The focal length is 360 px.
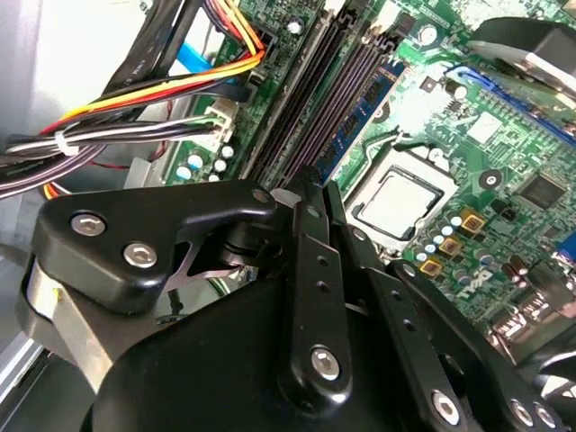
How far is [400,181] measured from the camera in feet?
0.62

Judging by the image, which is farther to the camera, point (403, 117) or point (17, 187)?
point (403, 117)

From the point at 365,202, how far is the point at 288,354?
0.14 metres

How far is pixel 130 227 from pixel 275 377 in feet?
0.15

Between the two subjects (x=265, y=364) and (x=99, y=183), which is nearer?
(x=265, y=364)

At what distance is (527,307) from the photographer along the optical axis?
23.3cm

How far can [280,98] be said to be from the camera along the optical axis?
0.16m

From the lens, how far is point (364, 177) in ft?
0.63

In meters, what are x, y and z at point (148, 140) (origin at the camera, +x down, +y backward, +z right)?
(-0.028, -0.139, -0.054)

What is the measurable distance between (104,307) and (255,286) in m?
0.03

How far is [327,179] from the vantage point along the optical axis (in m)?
0.16

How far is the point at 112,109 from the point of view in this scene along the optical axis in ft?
0.42

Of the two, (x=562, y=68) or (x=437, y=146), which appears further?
(x=437, y=146)

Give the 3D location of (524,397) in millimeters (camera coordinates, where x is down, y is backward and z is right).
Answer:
(44, -85, 57)

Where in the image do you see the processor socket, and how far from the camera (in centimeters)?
(396, 198), 19.5 centimeters

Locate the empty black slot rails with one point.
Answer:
(296, 98)

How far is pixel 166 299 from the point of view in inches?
10.27

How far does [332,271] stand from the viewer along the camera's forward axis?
0.308 ft
